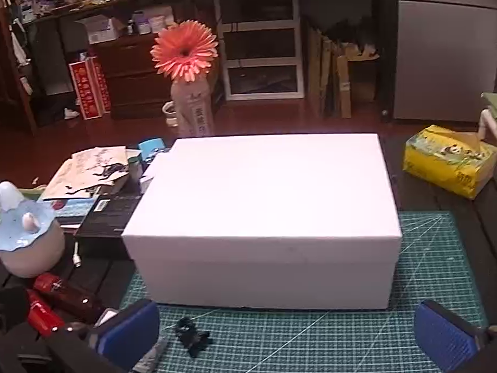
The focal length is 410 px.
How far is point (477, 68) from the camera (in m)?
1.67
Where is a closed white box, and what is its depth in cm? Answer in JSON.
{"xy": [269, 217], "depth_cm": 41.5}
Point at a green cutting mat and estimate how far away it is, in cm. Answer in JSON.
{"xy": [318, 347], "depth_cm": 41.7}
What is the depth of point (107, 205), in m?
0.58
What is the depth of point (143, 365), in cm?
39.1
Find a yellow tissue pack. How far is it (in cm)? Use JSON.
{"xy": [451, 160], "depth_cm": 59.8}
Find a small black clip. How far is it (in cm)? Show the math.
Position in the image: (191, 339)
Endpoints: (178, 320), (204, 350)
Size in pixels = √((204 - 178)² + (350 - 320)²) = 40 px
Real size ≈ 4.3 cm
Depth = focal length × real size / size in pixels = 410 × 4.3 / 40 = 44.1 cm
